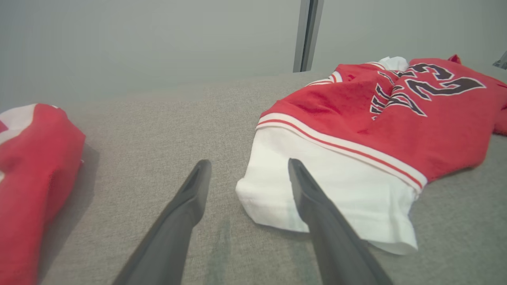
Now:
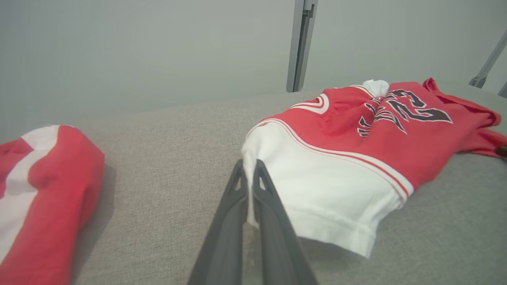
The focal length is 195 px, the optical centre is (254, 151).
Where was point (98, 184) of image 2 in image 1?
[73, 168]
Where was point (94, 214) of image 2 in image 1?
[71, 201]
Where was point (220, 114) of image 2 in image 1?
[218, 94]
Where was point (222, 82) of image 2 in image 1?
[224, 63]
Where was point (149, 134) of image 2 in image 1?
[140, 115]
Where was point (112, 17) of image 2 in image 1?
out of view
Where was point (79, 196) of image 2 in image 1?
[45, 181]
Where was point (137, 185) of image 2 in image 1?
[120, 170]
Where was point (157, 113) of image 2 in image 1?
[150, 93]
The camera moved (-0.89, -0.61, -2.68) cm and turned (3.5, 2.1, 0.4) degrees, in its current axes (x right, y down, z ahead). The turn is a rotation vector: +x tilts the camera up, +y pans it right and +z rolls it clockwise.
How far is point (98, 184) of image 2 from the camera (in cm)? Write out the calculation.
Same point in image 1: (73, 168)
Lens distortion: too large to triangulate
Estimated depth: about 16.5 cm
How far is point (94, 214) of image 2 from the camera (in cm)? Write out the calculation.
Same point in image 1: (71, 201)
Lens distortion: too large to triangulate
Estimated depth: about 17.1 cm
